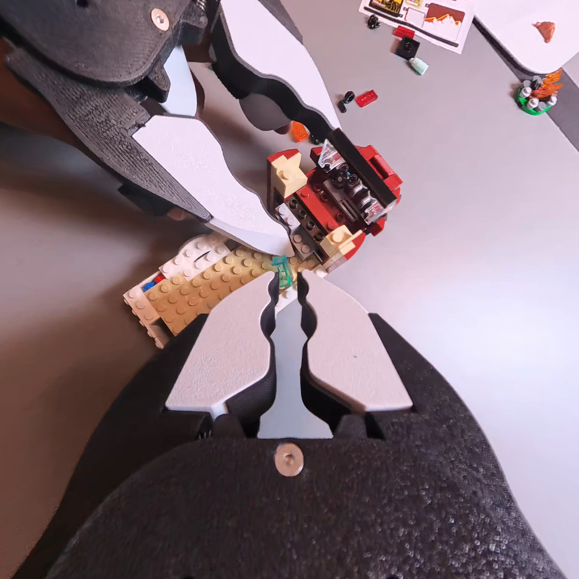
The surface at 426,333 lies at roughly 17.9 centimeters from the camera.
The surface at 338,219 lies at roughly 14.7 centimeters from the camera.
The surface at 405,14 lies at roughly 21.5 centimeters from the camera.
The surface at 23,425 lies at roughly 14.5 centimeters from the camera.
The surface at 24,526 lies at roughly 13.8 centimeters from the camera.
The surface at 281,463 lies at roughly 5.1 centimeters from the camera.
